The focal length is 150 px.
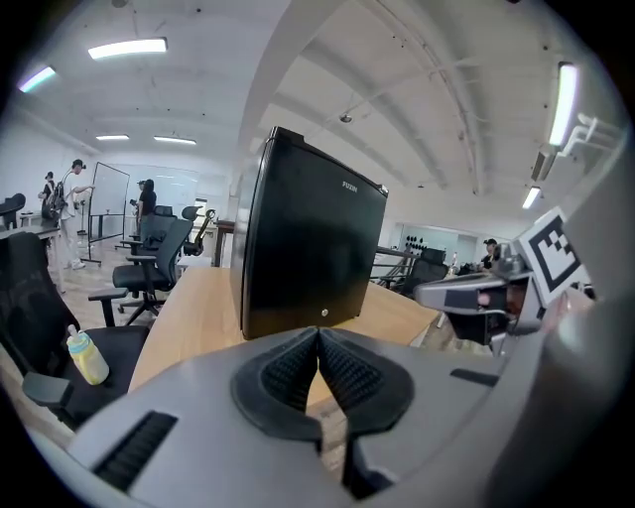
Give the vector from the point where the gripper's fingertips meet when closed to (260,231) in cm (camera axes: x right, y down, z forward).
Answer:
(-11.5, -9.8, 16.1)

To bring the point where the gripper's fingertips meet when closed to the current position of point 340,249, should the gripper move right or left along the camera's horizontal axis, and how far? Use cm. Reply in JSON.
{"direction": "right", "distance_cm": 5.6}

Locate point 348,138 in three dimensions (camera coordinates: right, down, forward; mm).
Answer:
(828, -3058, 3301)

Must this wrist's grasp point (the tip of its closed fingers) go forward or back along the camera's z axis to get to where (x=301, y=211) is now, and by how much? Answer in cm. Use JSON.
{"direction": "forward", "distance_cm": 19.8}

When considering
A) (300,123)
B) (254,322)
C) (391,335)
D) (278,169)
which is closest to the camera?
(278,169)

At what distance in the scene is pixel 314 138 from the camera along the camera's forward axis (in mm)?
3605

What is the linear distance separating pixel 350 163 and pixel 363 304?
5290 millimetres

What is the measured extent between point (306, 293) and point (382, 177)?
6218mm

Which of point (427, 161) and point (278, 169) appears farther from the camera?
point (427, 161)

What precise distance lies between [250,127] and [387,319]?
7.651 ft

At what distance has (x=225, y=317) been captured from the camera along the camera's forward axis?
0.408 metres

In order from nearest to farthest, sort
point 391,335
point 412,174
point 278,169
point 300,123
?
point 278,169 < point 391,335 < point 300,123 < point 412,174

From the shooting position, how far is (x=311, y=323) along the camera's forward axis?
406 millimetres

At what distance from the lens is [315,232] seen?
339 millimetres

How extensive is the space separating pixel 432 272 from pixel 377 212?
1596 mm

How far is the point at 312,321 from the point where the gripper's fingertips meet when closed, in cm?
32.6

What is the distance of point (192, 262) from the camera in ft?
5.616

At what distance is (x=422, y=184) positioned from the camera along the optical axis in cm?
456.8

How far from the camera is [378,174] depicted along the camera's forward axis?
16.213 feet

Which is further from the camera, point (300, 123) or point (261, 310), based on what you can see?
point (300, 123)

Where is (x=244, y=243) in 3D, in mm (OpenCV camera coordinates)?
(-151, -24, 295)

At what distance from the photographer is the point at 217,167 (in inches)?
154.27

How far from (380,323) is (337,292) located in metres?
0.280

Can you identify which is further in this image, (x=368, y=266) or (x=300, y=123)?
(x=300, y=123)

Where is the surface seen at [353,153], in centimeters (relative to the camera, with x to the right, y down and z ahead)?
(112.1, -312.4, 401.2)

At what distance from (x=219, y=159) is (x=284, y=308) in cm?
556.8

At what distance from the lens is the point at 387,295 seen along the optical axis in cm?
91.2
